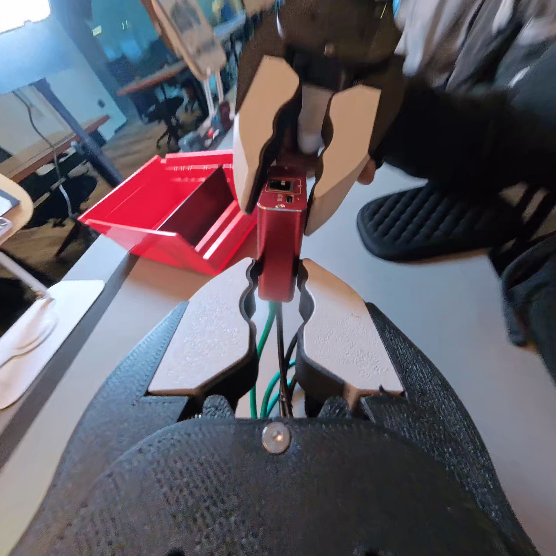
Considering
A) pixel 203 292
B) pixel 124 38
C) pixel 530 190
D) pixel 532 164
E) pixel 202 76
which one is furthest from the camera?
pixel 124 38

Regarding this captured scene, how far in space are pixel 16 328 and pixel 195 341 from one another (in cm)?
58.5

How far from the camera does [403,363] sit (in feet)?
0.23

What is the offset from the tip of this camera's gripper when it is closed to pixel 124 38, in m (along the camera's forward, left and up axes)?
(4.043, 2.747, 4.297)

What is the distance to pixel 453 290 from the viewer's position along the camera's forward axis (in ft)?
0.85

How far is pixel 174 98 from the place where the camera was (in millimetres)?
3075

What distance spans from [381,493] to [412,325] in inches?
9.49

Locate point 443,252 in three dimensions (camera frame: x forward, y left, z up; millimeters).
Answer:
(285, -203, 31)

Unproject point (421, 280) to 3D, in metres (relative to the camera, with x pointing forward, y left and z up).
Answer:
(0.277, -0.170, -0.003)

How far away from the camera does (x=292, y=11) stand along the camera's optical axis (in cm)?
13.7

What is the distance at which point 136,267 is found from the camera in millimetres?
460

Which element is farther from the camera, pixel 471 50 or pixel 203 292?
pixel 471 50

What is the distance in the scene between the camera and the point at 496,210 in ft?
0.93

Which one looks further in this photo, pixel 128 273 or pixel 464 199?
pixel 128 273

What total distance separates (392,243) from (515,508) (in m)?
0.24

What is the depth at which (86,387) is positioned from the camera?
0.32 m

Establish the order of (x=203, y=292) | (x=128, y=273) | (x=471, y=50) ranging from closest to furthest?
(x=203, y=292), (x=128, y=273), (x=471, y=50)

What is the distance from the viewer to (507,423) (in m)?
0.18

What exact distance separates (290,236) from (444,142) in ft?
0.86

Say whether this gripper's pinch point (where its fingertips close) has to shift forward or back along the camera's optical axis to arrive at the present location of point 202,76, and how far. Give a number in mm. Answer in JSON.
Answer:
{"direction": "forward", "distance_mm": 710}

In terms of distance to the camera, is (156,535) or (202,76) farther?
(202,76)

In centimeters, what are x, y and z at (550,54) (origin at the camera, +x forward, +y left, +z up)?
(22.0, -25.7, 21.1)

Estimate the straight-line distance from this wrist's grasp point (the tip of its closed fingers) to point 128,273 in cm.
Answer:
42.7

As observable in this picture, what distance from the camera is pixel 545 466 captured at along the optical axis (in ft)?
0.54

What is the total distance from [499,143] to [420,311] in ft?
0.66

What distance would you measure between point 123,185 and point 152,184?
0.201 ft

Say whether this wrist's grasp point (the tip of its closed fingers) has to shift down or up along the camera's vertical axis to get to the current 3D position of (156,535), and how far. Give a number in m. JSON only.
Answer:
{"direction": "down", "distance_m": 0.051}
